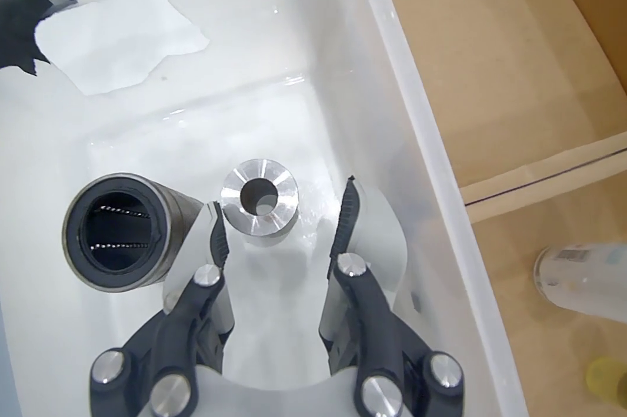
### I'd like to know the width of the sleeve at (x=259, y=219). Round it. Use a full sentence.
From the image, the width of the sleeve at (x=259, y=219) is estimated at 4 centimetres.

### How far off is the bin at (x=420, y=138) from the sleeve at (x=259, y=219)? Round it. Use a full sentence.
distance from the sleeve at (x=259, y=219) to the bin at (x=420, y=138) is roughly 8 centimetres

